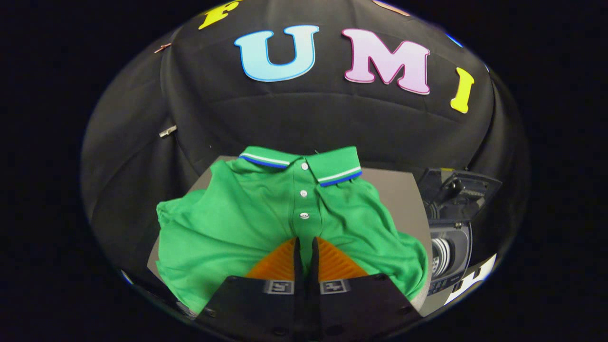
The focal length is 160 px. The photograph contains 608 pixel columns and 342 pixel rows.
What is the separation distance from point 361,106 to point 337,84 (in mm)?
142

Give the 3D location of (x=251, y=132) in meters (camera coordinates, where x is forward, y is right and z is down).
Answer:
(0.664, -0.263, -0.242)

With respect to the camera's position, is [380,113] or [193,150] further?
[193,150]

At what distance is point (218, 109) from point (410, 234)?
2.655 feet

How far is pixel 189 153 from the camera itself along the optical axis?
686 millimetres

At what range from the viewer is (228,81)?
1.504 feet

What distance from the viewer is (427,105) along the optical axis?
0.45 m

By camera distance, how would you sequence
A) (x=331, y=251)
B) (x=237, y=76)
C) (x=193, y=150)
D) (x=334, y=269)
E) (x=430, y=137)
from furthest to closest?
(x=193, y=150)
(x=430, y=137)
(x=237, y=76)
(x=331, y=251)
(x=334, y=269)

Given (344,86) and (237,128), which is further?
(237,128)

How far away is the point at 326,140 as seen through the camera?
0.69 meters

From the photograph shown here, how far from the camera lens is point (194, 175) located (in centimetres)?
76.4

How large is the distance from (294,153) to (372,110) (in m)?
0.43

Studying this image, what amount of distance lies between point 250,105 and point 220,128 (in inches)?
8.49

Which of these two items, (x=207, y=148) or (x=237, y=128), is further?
(x=207, y=148)

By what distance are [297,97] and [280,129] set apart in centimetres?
18.9

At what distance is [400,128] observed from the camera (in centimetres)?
58.4

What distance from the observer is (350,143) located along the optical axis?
692mm

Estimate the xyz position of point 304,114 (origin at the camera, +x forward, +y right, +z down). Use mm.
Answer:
(591, -15, -298)

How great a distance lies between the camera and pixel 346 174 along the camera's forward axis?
7.50 inches

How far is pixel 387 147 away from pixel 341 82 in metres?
0.41

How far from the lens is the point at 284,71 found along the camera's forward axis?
442mm

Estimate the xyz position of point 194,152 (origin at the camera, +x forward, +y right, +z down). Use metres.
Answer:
(0.700, -0.641, -0.161)

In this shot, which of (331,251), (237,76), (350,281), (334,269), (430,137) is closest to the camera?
(350,281)
